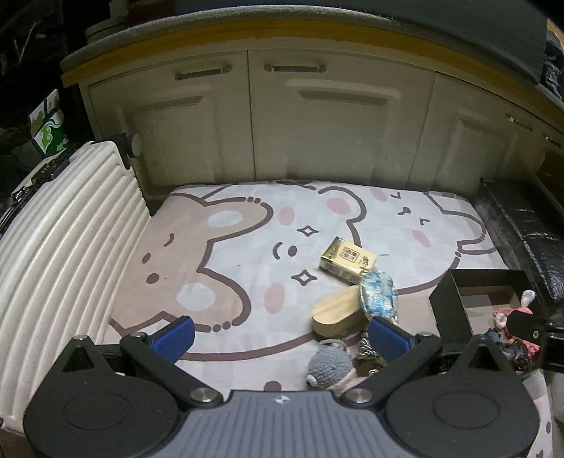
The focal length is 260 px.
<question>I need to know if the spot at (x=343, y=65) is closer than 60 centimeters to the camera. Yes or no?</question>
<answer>Yes.</answer>
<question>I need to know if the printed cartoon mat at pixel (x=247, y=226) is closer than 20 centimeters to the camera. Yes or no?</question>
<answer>No.</answer>
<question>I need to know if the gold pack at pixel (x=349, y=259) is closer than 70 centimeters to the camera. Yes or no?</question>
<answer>Yes.</answer>
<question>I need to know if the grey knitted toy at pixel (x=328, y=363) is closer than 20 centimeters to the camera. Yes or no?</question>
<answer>No.</answer>
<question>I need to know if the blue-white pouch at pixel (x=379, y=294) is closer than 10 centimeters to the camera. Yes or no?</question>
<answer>No.</answer>
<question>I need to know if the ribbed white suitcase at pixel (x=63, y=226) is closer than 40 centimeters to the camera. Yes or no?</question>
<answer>Yes.</answer>
